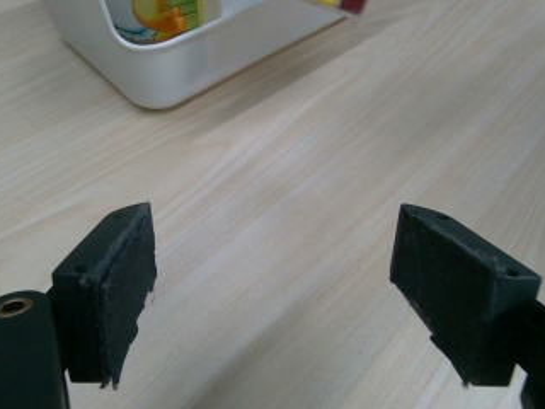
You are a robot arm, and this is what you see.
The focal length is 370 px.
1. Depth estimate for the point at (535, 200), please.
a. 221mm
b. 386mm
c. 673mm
a
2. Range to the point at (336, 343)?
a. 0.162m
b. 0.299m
a
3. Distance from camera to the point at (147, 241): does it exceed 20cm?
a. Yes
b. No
b
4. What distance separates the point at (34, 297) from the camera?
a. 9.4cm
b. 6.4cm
b
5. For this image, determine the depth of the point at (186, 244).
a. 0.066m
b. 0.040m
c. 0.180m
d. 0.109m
c
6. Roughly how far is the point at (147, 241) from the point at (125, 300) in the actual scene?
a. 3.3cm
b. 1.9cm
b
